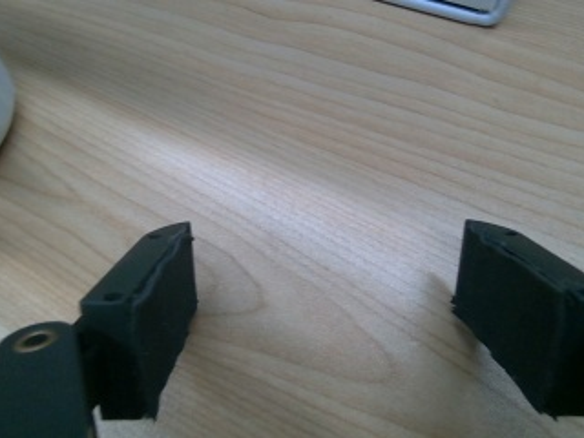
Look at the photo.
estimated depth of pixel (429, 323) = 10.2 centimetres.
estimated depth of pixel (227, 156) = 13.0 centimetres.
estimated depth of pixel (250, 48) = 15.7 centimetres.
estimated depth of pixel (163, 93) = 14.5 centimetres.
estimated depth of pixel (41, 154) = 13.0 centimetres.
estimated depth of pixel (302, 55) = 15.5 centimetres.
